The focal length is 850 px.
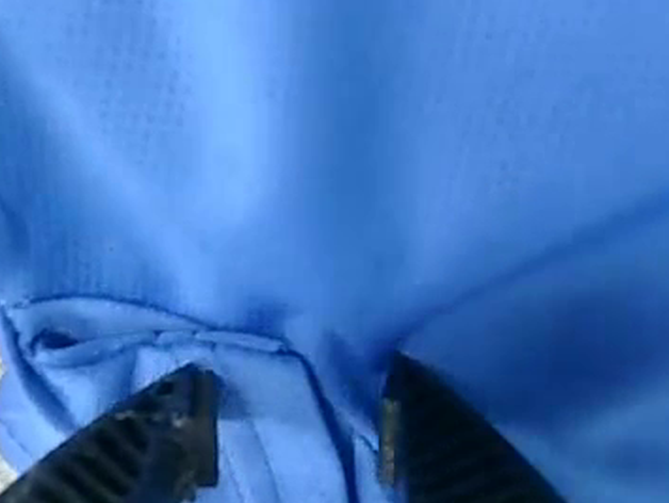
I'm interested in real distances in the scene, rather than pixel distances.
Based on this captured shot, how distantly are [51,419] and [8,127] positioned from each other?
0.05 m

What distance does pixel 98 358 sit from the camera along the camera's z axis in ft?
0.44

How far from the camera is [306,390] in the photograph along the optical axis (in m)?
0.14

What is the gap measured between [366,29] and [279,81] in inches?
0.53

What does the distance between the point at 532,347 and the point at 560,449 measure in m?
0.02

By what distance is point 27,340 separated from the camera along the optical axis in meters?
0.13

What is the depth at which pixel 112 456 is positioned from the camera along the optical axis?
0.351 ft

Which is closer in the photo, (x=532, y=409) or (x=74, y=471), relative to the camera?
(x=74, y=471)

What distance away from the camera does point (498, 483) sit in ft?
0.34

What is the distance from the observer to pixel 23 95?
115 mm

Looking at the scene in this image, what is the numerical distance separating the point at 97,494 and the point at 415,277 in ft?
0.18

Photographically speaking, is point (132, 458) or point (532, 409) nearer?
point (132, 458)

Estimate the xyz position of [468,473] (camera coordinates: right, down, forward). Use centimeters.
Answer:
(1.6, 2.7, 10.5)

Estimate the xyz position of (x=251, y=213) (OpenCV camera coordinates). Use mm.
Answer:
(-12, -5, 121)

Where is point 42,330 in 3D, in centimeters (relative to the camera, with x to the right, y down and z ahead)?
(-4.6, 1.3, 13.2)

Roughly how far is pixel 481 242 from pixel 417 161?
1.6 cm

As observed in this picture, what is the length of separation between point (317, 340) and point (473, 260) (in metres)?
0.03

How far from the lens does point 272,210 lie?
12.1cm

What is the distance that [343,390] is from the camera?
0.14 m

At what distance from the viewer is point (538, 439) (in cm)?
14.0
